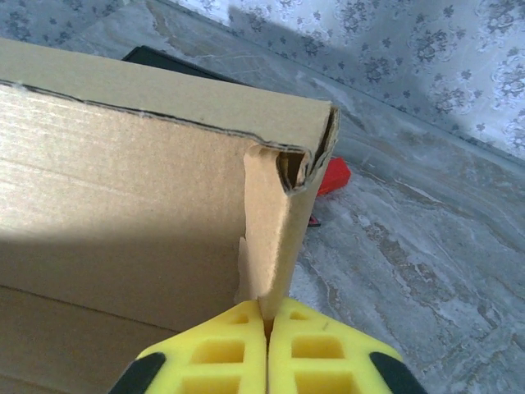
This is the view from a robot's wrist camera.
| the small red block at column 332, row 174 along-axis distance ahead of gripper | 0.311 m |
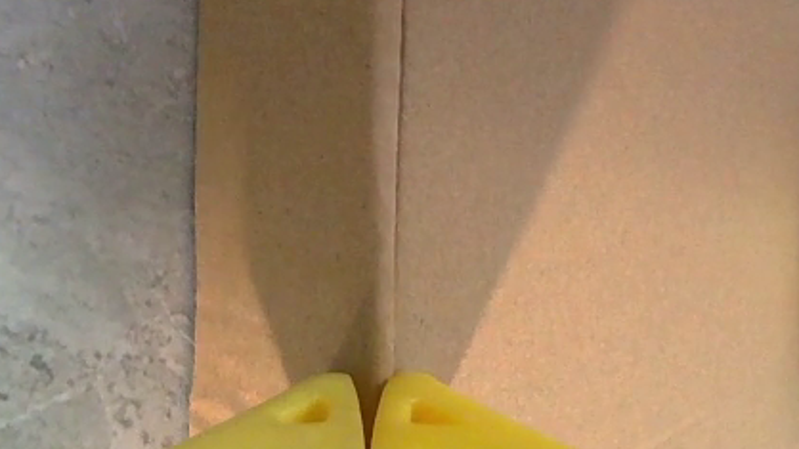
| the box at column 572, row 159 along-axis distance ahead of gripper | 0.038 m |
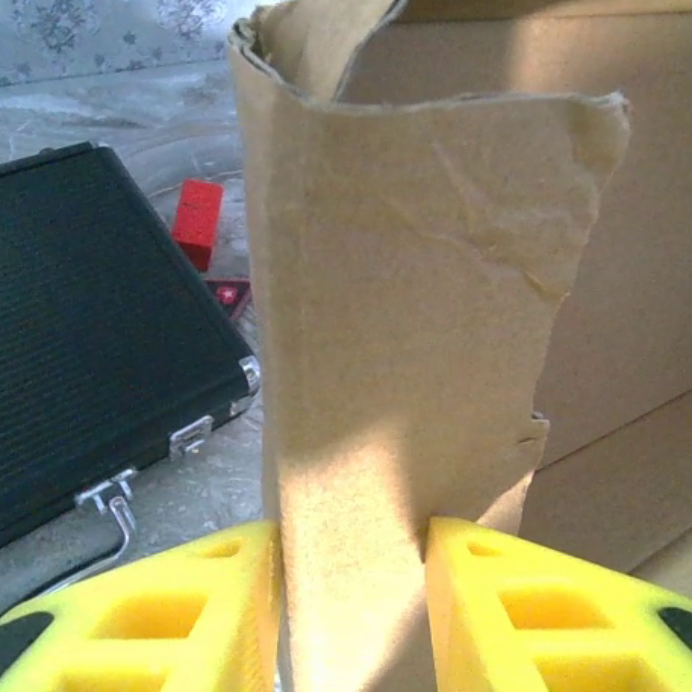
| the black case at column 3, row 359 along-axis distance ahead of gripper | 0.198 m |
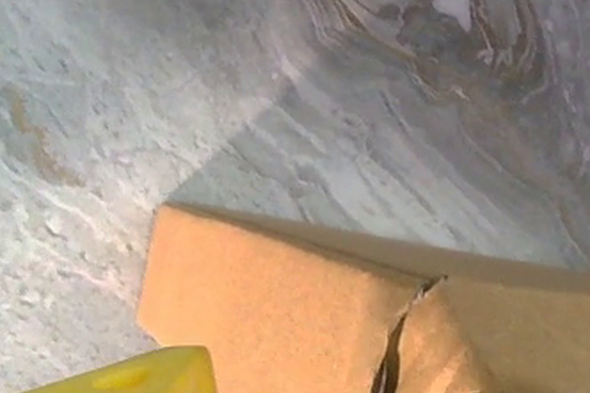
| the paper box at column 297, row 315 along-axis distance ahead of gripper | 0.042 m |
